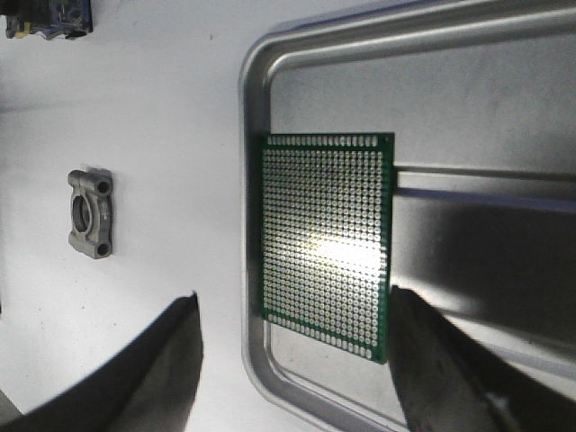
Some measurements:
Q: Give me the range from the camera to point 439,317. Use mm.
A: 97
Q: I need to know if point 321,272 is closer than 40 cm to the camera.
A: Yes
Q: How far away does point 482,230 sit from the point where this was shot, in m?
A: 0.130
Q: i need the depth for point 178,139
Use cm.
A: 22.8
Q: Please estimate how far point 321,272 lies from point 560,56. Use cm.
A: 10.2
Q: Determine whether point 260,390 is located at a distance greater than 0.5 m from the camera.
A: No
